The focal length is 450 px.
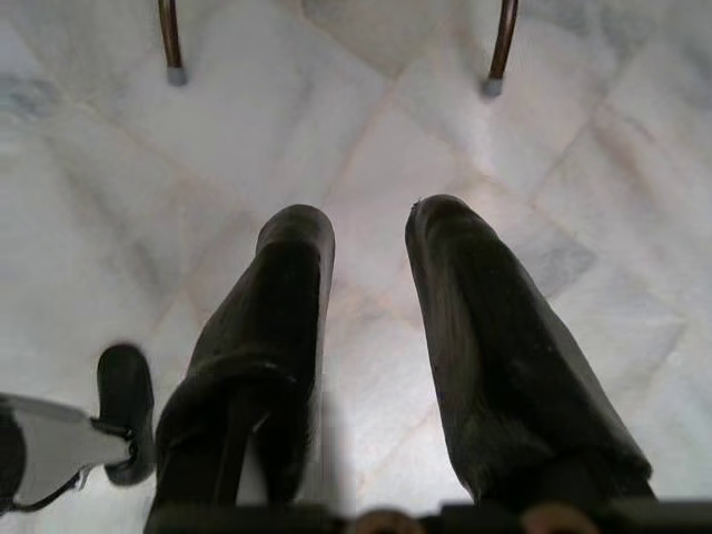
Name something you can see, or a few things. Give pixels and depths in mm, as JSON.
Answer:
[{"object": "table legs", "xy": [170, 46], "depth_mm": 583}]

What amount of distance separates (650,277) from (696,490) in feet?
1.08

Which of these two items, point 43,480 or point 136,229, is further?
point 136,229

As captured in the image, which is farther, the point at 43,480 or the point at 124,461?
the point at 124,461

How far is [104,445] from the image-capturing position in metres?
0.49

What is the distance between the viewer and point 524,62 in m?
0.66

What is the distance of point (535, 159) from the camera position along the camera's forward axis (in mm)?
656

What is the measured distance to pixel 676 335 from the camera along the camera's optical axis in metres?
0.67

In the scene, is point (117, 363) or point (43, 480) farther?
point (117, 363)

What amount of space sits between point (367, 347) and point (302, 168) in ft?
0.89

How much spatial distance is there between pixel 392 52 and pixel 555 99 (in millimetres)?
254

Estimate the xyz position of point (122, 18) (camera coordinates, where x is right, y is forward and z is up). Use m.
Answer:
(-0.334, 0.633, 0.346)

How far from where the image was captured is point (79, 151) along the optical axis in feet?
2.04

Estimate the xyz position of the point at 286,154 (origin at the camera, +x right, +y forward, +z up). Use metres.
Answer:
(-0.099, 0.636, 0.151)

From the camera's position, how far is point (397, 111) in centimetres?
64.6

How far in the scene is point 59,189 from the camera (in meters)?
0.62

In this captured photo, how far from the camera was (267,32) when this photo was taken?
0.64 metres

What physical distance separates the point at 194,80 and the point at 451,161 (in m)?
0.39
